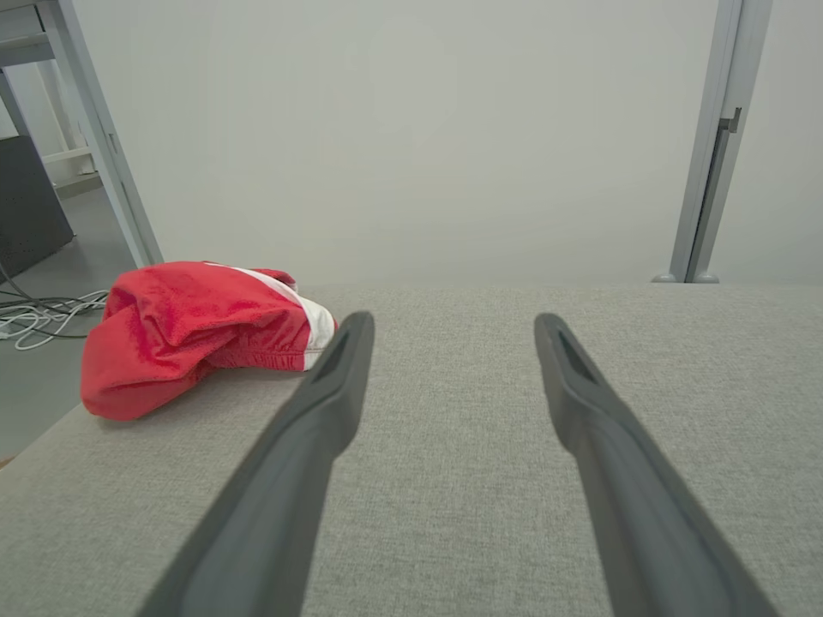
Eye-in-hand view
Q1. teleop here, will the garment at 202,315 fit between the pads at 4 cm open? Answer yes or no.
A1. No.

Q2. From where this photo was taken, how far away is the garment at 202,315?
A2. 0.271 m.

